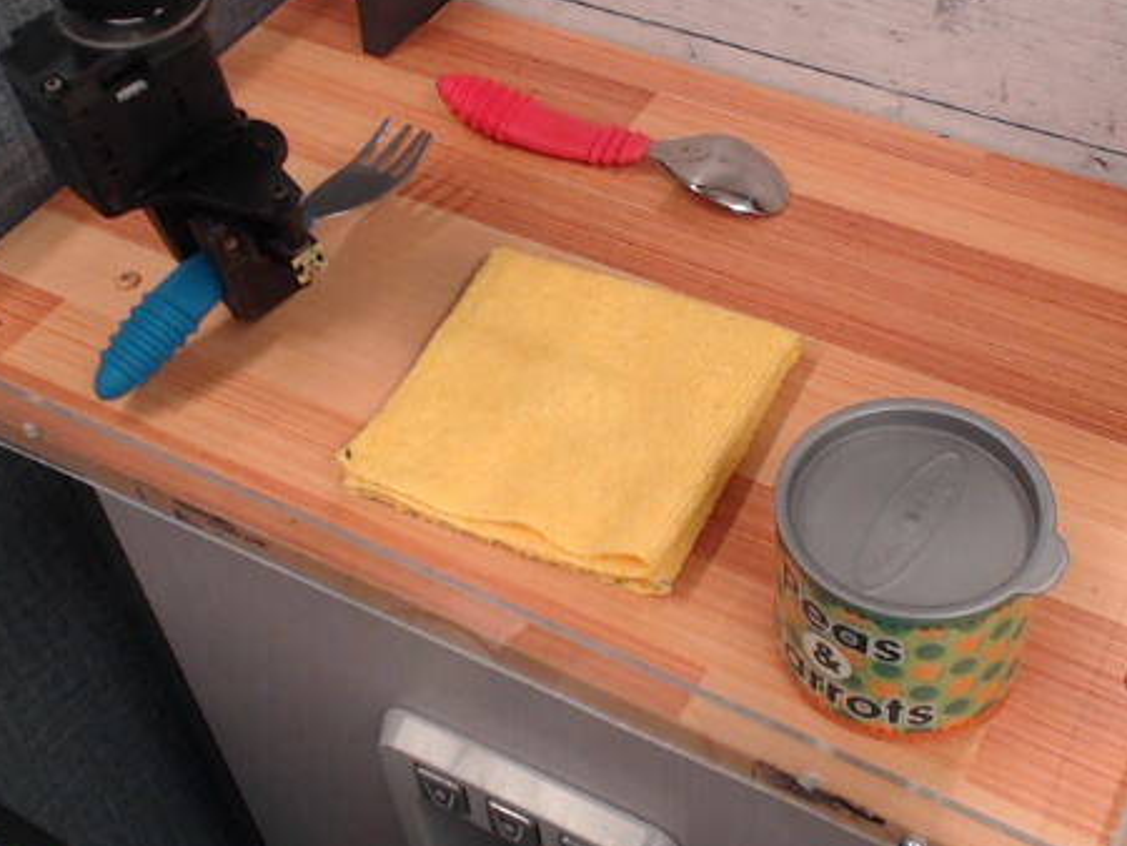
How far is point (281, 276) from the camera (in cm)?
47.0
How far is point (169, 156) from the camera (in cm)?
42.1
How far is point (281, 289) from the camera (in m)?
0.473
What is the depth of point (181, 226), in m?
0.475
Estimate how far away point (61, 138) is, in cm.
40.0
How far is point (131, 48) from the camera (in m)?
0.392
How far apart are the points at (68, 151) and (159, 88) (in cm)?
2.9
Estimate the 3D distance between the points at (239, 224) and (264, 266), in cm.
3.1
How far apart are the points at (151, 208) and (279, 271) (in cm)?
4.2
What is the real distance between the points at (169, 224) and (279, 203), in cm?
7.7
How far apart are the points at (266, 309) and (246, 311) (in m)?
0.012
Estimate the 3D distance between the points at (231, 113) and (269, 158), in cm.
1.9
